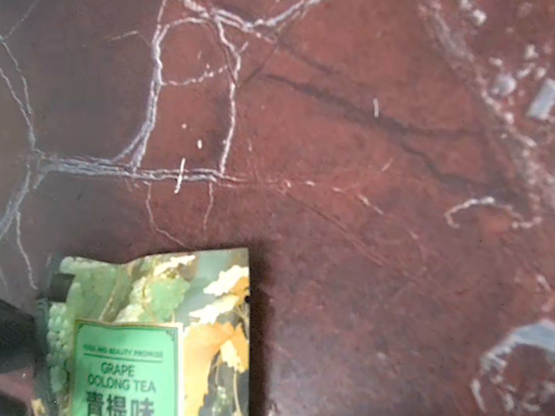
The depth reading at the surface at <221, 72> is 0.146 m.
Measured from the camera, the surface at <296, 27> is 0.137 m away.
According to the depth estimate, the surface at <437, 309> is 0.108 m from the camera.
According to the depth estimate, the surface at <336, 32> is 0.131 m from the camera.
